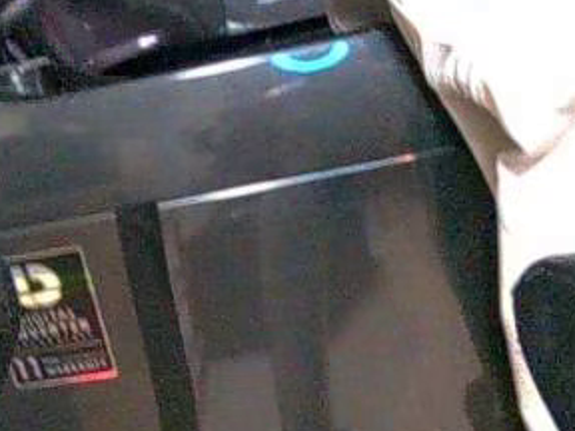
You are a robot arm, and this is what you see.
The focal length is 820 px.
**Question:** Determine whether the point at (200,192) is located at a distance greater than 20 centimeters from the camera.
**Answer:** yes

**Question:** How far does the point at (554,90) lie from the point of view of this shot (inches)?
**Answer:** roughly 10.3 inches

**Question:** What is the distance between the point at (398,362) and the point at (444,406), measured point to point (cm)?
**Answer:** roughly 3.2 centimeters

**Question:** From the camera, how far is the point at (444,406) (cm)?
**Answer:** roughly 37.7 centimeters

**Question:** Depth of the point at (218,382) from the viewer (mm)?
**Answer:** roughly 363 millimeters

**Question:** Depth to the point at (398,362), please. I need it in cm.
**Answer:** roughly 36.6 centimeters

